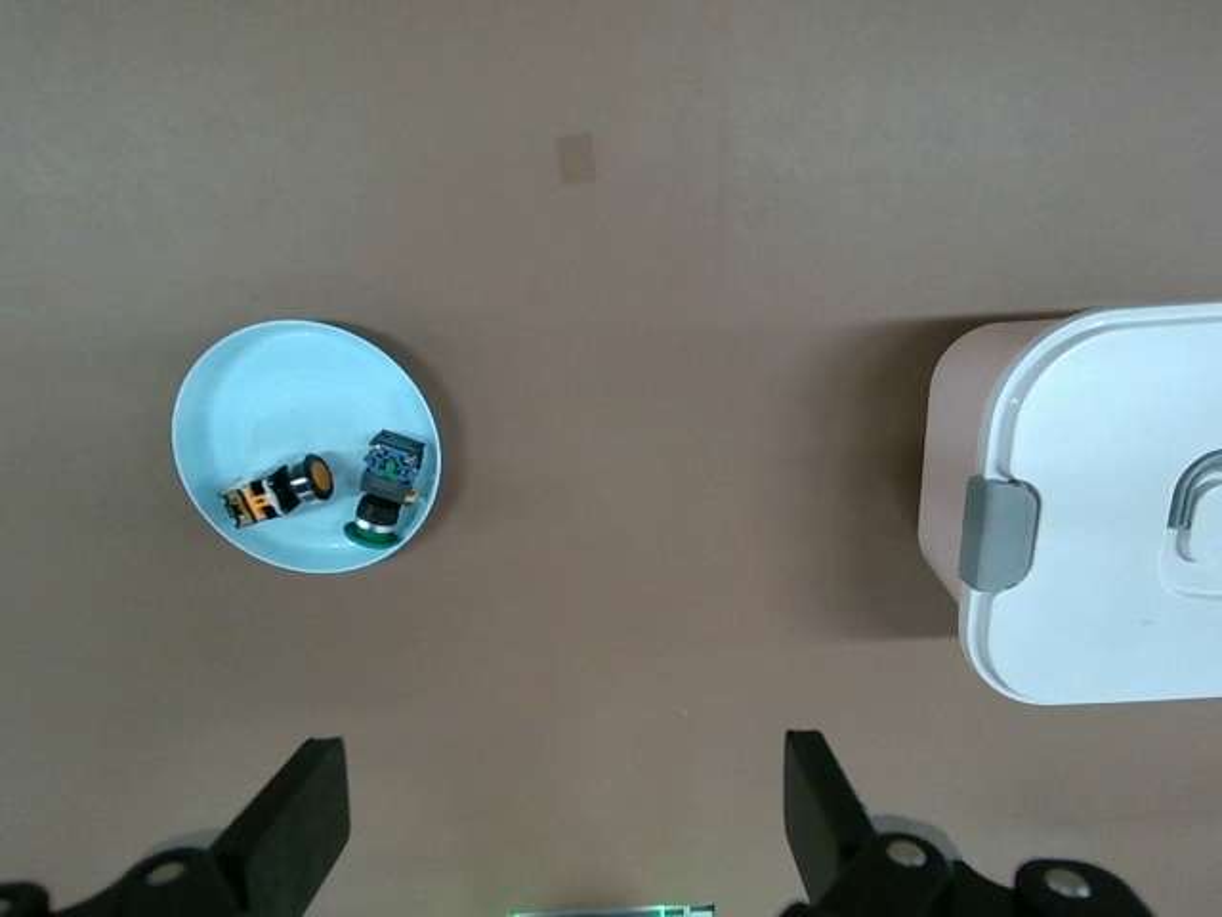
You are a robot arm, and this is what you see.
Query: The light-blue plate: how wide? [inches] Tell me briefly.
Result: It's about 7.4 inches across.
